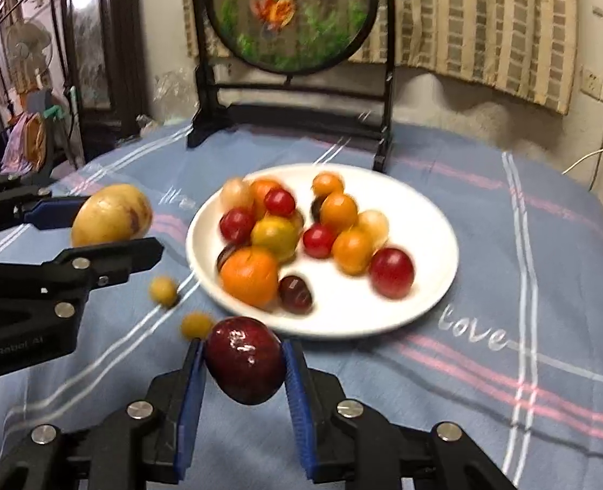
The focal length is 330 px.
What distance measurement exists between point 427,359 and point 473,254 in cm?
14.9

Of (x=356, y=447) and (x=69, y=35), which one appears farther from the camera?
(x=69, y=35)

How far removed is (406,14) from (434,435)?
3.543 ft

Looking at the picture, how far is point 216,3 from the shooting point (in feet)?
1.501

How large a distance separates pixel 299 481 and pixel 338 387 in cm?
11.7

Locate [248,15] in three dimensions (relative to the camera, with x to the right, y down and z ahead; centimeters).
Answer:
(-7.2, -38.8, 45.9)

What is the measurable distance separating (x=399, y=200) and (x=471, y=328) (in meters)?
0.169

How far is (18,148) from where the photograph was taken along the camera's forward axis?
143.0 centimetres

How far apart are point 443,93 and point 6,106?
3.710 m

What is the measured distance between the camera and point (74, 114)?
5.031 feet

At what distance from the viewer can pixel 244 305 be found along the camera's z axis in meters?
0.233

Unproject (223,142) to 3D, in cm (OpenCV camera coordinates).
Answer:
(-13.5, -18.4, 56.2)

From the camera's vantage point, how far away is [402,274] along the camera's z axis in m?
0.255

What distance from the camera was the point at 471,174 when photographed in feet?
1.512

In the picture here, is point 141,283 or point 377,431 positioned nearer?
point 377,431

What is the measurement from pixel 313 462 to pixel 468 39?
1.059 meters

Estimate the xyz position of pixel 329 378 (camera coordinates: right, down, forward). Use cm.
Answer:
(0.9, 4.0, 9.6)

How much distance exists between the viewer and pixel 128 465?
50 mm

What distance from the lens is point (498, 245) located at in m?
0.329

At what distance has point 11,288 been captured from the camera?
3.14 inches

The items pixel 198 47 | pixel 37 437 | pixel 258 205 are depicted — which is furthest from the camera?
pixel 198 47

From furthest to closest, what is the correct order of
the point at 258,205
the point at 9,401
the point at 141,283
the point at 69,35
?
the point at 69,35 → the point at 258,205 → the point at 141,283 → the point at 9,401

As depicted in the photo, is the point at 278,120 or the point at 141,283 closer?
the point at 141,283
